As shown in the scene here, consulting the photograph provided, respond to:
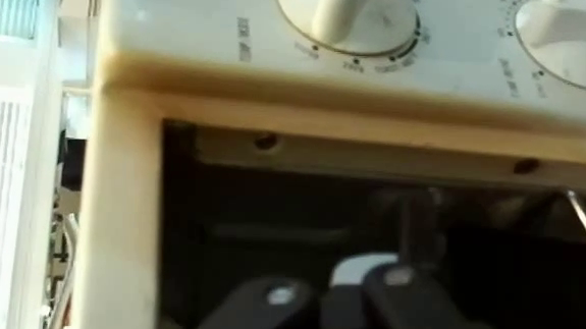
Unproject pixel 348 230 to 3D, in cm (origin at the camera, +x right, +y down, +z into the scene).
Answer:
(1.7, 2.0, 22.2)

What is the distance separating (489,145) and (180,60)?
86 mm

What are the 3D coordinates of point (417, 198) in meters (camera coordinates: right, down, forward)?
(0.026, 0.007, 0.157)

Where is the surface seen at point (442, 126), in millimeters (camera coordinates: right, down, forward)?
(41, -10, 202)

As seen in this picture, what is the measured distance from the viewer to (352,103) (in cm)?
19.4

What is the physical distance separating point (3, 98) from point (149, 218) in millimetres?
2166

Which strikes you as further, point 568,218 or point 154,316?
point 568,218

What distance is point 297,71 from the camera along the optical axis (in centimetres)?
18.8

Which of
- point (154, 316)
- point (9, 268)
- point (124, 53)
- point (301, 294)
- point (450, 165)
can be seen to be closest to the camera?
point (301, 294)

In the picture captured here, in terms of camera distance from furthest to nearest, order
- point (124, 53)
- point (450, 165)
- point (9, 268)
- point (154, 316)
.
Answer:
1. point (9, 268)
2. point (450, 165)
3. point (124, 53)
4. point (154, 316)

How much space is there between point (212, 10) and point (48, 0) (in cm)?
212.8

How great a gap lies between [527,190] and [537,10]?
0.177 feet

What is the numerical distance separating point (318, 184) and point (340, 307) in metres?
0.082

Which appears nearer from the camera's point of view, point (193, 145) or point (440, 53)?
point (193, 145)

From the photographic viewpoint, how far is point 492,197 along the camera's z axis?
21.6 centimetres

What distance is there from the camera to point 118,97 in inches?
7.06

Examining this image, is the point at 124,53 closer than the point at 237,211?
Yes

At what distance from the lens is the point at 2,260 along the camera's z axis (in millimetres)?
2072

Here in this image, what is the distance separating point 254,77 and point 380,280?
0.256ft

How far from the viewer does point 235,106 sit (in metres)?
0.187

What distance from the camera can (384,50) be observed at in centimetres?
19.9

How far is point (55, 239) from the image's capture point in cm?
210.8

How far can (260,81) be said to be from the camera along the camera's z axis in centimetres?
18.6
